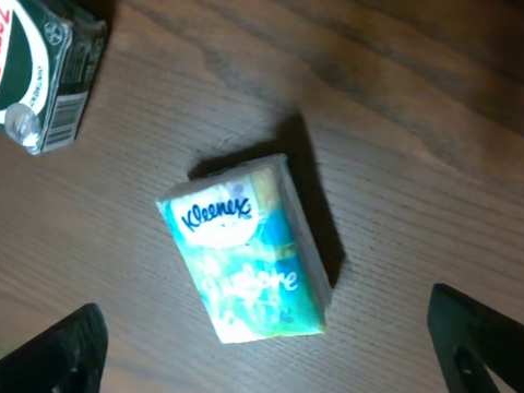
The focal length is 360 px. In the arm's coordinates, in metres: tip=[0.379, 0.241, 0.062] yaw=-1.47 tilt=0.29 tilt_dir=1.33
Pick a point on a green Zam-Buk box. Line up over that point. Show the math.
Green Zam-Buk box: at (13, 66)
Going straight down, the gripper lands at: (285, 253)
Offset right in the image ≈ -0.115 m
Offset up in the image ≈ 0.067 m
Image right, in the arm's axes = (cos(yaw), sin(yaw)) = (cos(-1.47), sin(-1.47)) = (0.101, -0.995)
Image up, in the arm's axes = (-sin(yaw), cos(yaw)) = (0.995, 0.101)
Move = offset right * image right + offset up * image up = -0.115 * (0.101, -0.995) + 0.067 * (0.995, 0.101) = (0.055, 0.121) m
Goal = tip + move = (0.379, 0.241) + (0.055, 0.121) = (0.434, 0.362) m
Distance to move = sqrt(0.055^2 + 0.121^2) = 0.133 m
Lined up before moving (within 0.02 m)? 0.133 >= 0.02, so no
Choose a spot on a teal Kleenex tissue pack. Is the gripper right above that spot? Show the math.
Teal Kleenex tissue pack: at (245, 250)
Going straight down, the gripper lands at: (285, 253)
Offset right in the image ≈ -0.015 m
Offset up in the image ≈ 0.001 m
Image right, in the arm's axes = (cos(yaw), sin(yaw)) = (cos(-1.47), sin(-1.47)) = (0.101, -0.995)
Image up, in the arm's axes = (-sin(yaw), cos(yaw)) = (0.995, 0.101)
Move = offset right * image right + offset up * image up = -0.015 * (0.101, -0.995) + 0.001 * (0.995, 0.101) = (-0.001, 0.015) m
Goal = tip + move = (0.379, 0.241) + (-0.001, 0.015) = (0.378, 0.256) m
Distance to move = sqrt((-0.001)^2 + 0.015^2) = 0.015 m
Lined up (within 0.02 m)? 0.015 < 0.02, so yes
